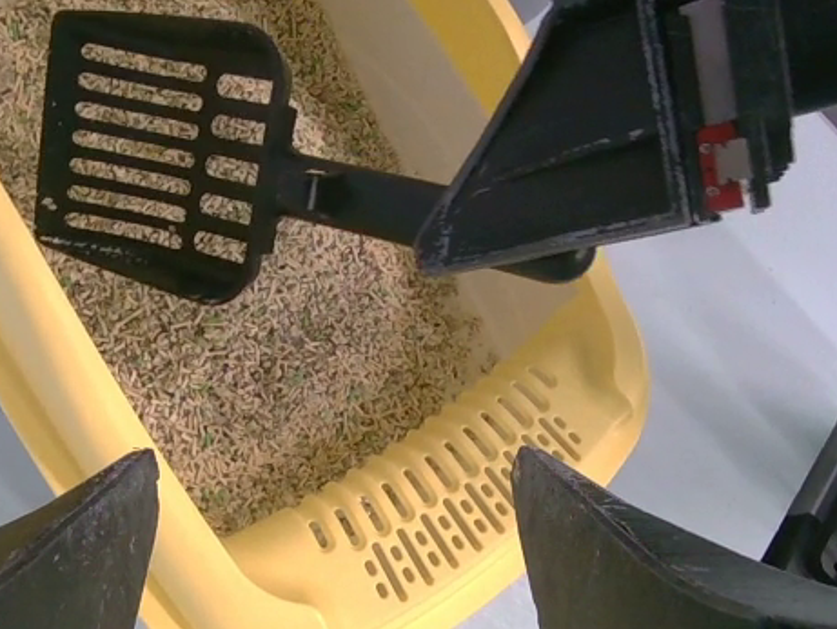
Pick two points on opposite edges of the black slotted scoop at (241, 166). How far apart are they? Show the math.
Actual span ≈ 9.6 cm
Opposite edges: (229, 299), (255, 28)
Span in pixels = √((255 − 229)² + (299 − 28)²) = 272 px
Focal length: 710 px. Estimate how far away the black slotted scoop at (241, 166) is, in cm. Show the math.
Depth = focal length × actual span / span in pixels = 710 × 9.6 / 272 = 25.1 cm
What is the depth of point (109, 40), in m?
0.271
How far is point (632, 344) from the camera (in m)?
0.340
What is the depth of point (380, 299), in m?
0.385
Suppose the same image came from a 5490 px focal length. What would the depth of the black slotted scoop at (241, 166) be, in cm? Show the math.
Depth = focal length × actual span / span in pixels = 5490 × 9.6 / 272 = 193.8 cm
